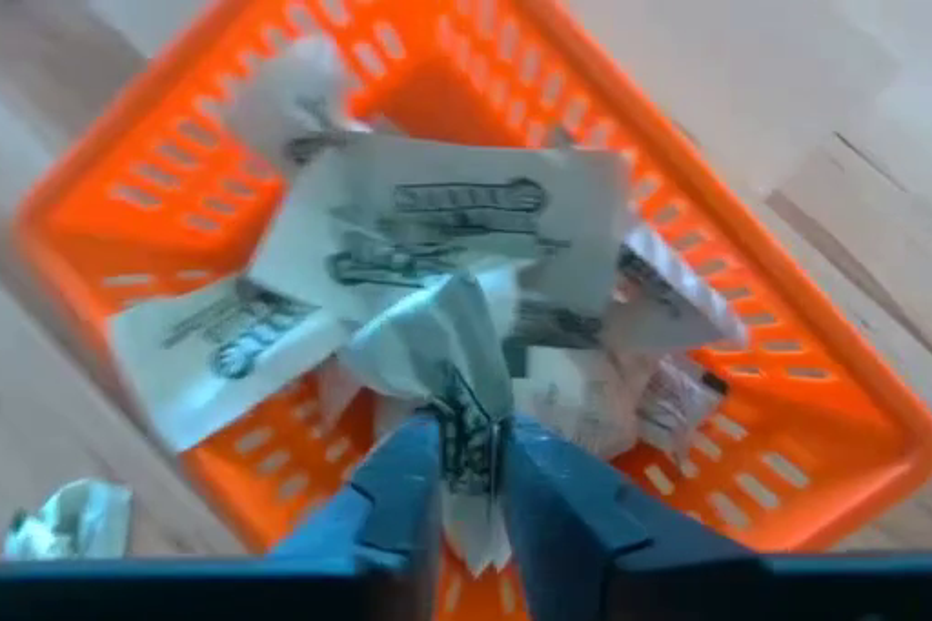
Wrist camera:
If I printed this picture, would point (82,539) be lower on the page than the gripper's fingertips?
yes
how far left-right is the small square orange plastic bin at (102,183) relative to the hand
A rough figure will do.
8 cm left
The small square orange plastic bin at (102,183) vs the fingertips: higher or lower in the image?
higher
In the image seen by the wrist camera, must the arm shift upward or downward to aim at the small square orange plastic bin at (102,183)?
up
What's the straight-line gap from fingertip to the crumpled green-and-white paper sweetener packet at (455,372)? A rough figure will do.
2 cm
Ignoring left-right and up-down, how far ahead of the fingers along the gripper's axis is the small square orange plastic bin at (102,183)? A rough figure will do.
4 cm
